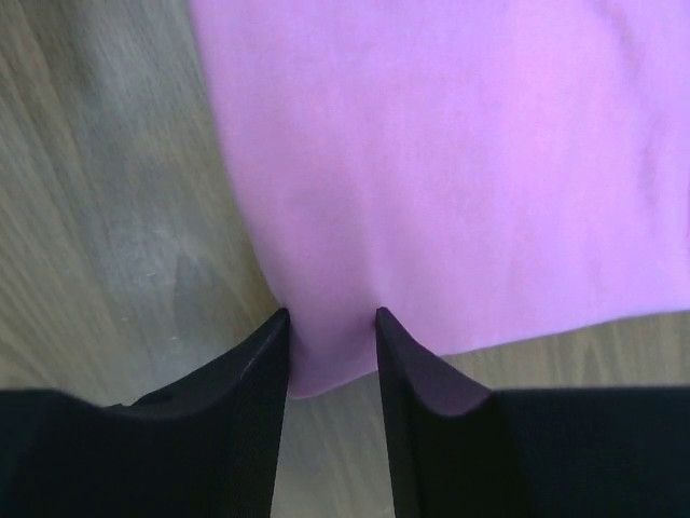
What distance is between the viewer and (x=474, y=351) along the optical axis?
0.561 feet

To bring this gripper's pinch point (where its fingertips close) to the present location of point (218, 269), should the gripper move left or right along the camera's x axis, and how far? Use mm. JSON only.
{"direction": "left", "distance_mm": 39}

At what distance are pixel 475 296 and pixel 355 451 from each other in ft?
0.260

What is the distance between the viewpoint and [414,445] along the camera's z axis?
2.58 inches

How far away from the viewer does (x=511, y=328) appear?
16.7cm

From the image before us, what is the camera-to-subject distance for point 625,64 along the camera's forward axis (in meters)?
0.152

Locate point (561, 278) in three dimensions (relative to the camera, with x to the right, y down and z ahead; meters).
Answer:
(0.083, 0.007, 0.164)

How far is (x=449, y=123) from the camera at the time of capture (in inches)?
5.58

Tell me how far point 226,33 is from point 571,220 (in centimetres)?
13.6

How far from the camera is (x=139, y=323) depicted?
0.478 feet

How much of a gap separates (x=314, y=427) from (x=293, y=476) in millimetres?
23

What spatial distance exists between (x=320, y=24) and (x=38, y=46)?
0.083 m

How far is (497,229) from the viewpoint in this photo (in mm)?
154

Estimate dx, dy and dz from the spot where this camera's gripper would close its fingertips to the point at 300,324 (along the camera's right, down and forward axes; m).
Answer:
(-0.011, 0.002, 0.000)

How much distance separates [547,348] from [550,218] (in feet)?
0.186

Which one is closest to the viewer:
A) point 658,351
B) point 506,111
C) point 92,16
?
point 92,16

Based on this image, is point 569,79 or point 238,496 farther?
point 569,79

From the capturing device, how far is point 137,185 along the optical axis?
13.6 cm

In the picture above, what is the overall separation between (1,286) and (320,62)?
12.4 cm

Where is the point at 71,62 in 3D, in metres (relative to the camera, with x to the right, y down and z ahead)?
(-0.082, -0.059, 0.125)

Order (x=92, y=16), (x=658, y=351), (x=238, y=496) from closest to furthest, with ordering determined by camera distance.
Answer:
(x=238, y=496), (x=92, y=16), (x=658, y=351)

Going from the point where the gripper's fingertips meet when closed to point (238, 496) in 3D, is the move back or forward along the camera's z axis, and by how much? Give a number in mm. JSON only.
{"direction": "back", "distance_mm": 69}

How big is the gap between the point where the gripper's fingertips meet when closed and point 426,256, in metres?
0.040

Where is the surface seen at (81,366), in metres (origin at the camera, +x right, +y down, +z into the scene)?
(-0.092, 0.036, 0.145)

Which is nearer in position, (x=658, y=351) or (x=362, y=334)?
(x=362, y=334)

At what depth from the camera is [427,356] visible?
0.099 m

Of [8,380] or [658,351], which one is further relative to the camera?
[658,351]
